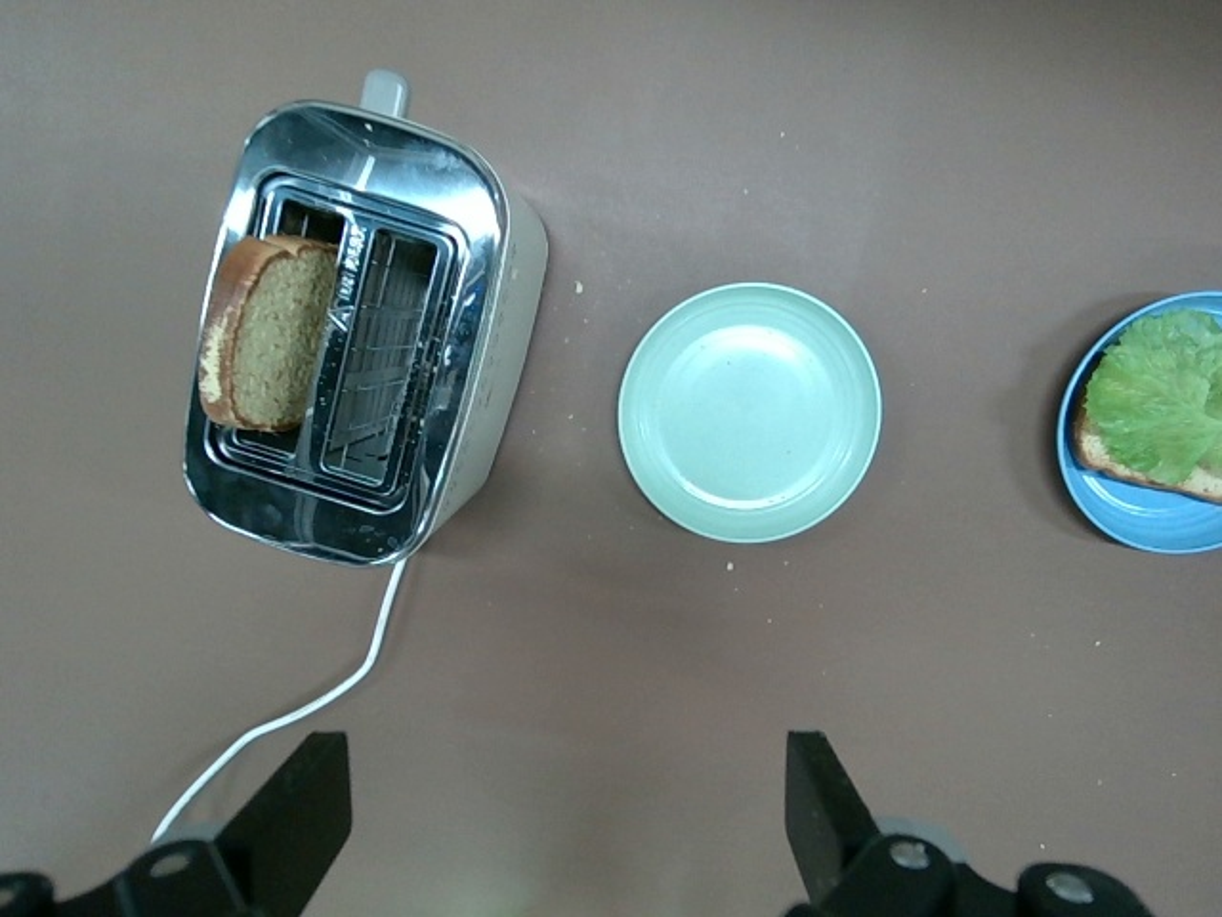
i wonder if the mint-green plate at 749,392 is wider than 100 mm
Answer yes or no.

yes

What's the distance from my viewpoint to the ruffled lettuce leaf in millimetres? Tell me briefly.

Seen from the camera, the ruffled lettuce leaf lies at a depth of 538 mm.

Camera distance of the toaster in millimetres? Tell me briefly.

The depth of the toaster is 392 mm.

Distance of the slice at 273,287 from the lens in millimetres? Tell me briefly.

The slice at 273,287 appears at a camera distance of 373 mm.

